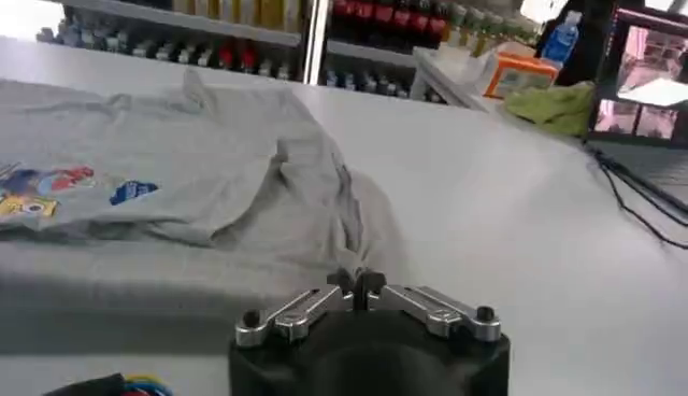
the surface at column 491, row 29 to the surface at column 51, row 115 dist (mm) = 1442
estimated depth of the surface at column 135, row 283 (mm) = 218
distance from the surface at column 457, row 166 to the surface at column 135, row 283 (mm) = 403
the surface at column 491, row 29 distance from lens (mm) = 1365
